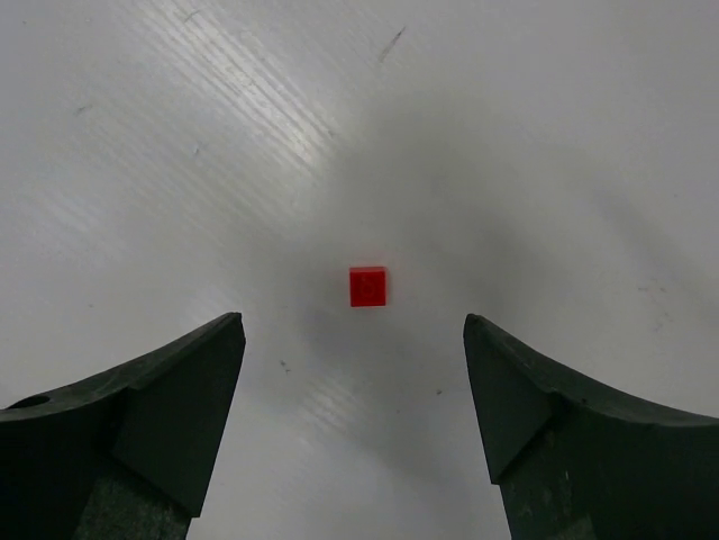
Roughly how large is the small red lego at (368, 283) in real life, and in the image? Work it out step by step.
Real span ≈ 1.8 cm
Edge pixels: (368, 267), (368, 306)
Span in pixels = 306 − 267 = 39 px
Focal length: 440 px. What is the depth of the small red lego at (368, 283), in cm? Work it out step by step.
Depth = focal length × real span / span in pixels = 440 × 1.8 / 39 = 20.3 cm
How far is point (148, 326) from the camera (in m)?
0.21
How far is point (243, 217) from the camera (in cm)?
19.5
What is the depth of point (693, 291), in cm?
21.2
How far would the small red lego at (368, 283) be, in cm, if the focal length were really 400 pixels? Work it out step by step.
Depth = focal length × real span / span in pixels = 400 × 1.8 / 39 = 18.5 cm
